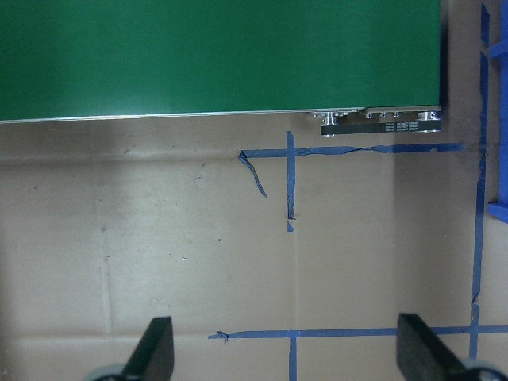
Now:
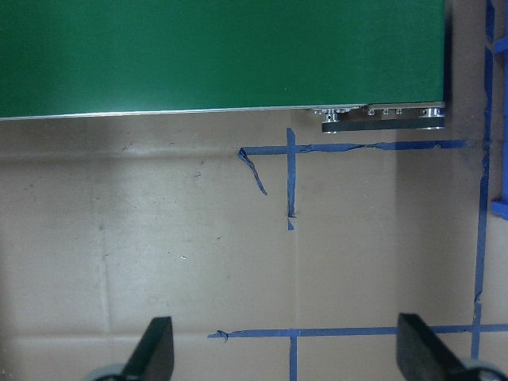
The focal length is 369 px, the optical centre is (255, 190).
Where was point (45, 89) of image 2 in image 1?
[50, 92]
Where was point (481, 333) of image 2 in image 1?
[479, 334]
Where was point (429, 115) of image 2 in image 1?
[425, 118]
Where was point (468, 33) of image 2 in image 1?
[464, 38]
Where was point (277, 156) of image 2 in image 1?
[277, 159]
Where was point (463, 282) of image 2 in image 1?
[461, 283]
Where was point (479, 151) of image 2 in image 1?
[476, 154]
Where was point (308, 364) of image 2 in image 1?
[307, 365]
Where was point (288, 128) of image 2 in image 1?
[288, 132]
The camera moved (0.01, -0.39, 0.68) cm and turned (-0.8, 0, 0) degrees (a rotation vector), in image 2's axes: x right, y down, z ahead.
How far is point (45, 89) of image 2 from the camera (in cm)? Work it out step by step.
Same point in image 1: (50, 92)
Lens distortion: small
Corrected for the turn = (50, 92) rotated by (0.8, 0, 0) degrees = (49, 86)
Disparity in x = 49 − 45 = 4 px, too small to triangulate
Depth by eye ≈ 38.7 cm
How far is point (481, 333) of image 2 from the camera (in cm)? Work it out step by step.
Same point in image 1: (479, 334)
Lens distortion: small
Corrected for the turn = (479, 334) rotated by (0.8, 0, 0) degrees = (478, 328)
Disparity in y = 328 − 333 = -5 px, too small to triangulate
Depth by eye ≈ 48.2 cm
